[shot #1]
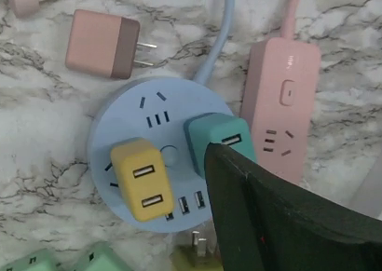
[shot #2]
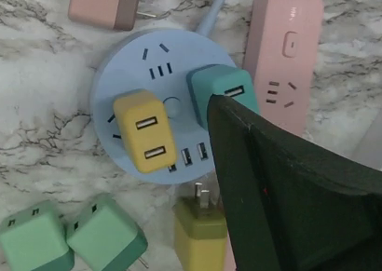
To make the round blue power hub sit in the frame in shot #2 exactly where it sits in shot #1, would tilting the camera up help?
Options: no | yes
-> yes
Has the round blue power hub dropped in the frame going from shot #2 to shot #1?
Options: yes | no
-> yes
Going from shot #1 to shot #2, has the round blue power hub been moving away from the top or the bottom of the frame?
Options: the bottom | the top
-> the bottom
